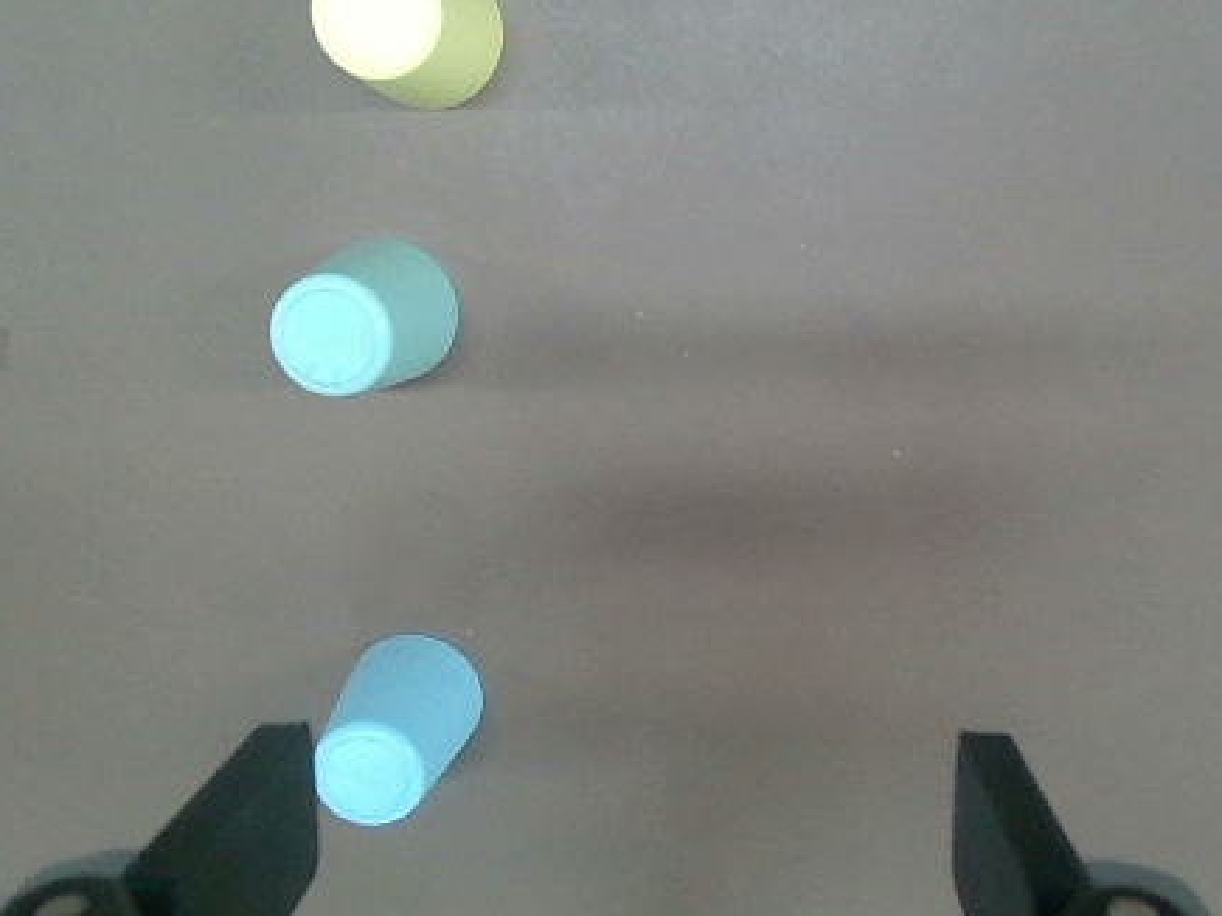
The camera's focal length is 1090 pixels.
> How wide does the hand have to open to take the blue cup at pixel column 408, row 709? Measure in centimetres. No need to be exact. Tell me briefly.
6 cm
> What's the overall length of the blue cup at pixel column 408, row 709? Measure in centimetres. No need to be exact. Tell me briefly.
About 10 cm.
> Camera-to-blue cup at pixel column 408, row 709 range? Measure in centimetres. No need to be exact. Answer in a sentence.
Its depth is about 54 cm.
